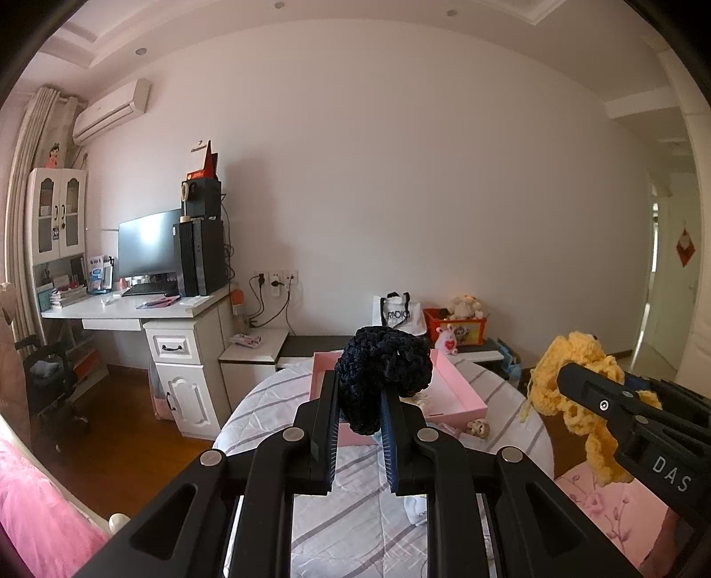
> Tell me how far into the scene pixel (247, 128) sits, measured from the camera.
1.37 m.
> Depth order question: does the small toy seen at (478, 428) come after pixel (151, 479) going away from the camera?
No.
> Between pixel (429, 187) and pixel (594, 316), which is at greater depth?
Pixel (594, 316).
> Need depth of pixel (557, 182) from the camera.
1.61 m.
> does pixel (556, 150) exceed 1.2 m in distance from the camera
Yes.
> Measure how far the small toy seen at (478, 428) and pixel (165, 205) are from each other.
2.03 m.
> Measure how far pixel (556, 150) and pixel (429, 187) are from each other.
1.27 m.
